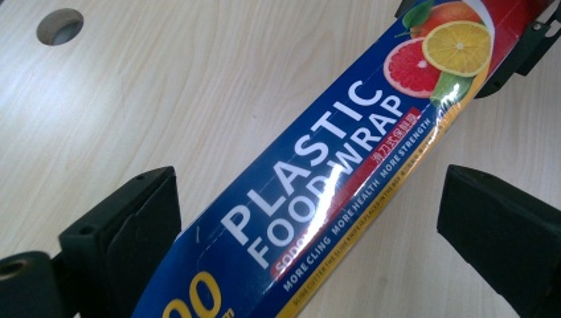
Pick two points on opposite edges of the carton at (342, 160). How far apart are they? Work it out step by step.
Actual size ≈ 4.9 cm
Endpoints: (299, 117), (385, 204)
Apparent size = √((385 - 299)² + (204 - 117)²) = 122 px
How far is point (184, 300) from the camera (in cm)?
9.0
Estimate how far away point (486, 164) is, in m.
0.223
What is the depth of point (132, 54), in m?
0.277
